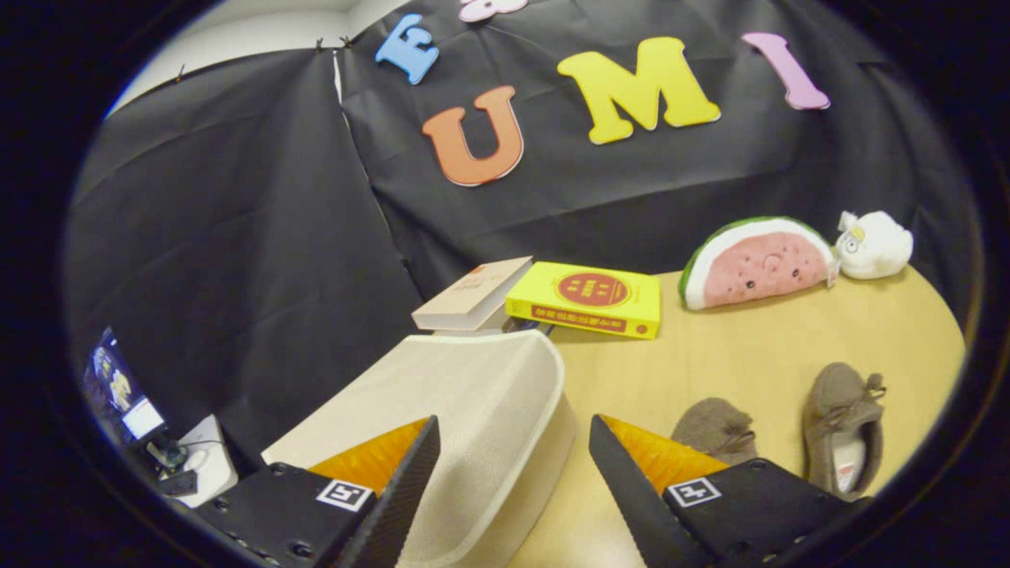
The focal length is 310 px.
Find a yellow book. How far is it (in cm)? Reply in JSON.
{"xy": [587, 298], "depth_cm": 50.2}
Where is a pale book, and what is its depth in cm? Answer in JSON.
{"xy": [472, 295], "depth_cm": 58.8}
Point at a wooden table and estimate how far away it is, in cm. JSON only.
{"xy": [764, 353], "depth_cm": 31.1}
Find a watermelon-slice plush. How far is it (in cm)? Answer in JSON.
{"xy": [755, 264], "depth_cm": 39.7}
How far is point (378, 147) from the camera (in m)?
0.95
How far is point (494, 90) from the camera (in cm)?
75.7
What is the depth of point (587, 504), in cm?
20.7
